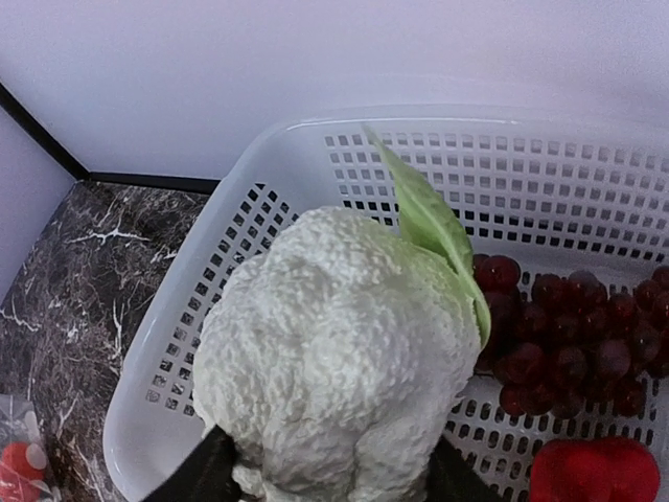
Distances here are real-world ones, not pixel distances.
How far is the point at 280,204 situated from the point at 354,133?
2.86 inches

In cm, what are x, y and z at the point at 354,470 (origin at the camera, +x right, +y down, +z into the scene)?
(0.7, 5.2, 7.5)

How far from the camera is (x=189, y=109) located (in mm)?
337

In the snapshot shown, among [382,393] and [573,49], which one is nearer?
[382,393]

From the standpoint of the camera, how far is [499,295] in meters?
0.16

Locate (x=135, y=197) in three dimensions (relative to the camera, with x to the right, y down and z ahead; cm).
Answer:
(-29.1, -8.4, 49.4)

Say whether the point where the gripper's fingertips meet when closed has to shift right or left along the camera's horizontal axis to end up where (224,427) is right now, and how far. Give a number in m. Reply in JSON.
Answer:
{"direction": "left", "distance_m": 0.024}

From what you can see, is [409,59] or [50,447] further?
[50,447]

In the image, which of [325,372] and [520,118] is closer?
[325,372]

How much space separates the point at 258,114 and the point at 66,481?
1.447 feet

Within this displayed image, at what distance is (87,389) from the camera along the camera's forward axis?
0.32 m

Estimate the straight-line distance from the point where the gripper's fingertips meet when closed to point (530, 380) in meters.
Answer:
0.11

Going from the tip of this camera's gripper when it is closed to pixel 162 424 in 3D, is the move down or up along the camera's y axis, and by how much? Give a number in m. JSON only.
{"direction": "down", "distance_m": 0.049}

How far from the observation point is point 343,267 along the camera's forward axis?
87 mm

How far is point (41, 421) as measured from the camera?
1.071 ft

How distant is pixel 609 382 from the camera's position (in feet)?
0.43

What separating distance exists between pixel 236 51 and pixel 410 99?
0.14m

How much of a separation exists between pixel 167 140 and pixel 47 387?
14.53 inches

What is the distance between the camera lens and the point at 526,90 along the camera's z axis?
6.78 inches

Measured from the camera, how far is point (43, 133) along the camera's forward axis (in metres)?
0.61

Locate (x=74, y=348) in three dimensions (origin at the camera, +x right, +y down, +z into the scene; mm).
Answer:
(-319, 124, 369)

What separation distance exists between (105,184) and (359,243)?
25.95 inches

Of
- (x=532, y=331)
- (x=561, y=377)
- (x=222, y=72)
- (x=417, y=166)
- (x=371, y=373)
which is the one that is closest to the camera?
(x=371, y=373)

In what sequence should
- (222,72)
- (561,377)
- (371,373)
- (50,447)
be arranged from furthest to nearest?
1. (50,447)
2. (222,72)
3. (561,377)
4. (371,373)

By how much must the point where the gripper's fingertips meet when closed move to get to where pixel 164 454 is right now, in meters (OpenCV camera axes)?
(-0.093, 0.065, 0.077)

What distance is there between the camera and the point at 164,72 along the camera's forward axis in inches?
11.70

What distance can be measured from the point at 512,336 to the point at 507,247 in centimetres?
9.3
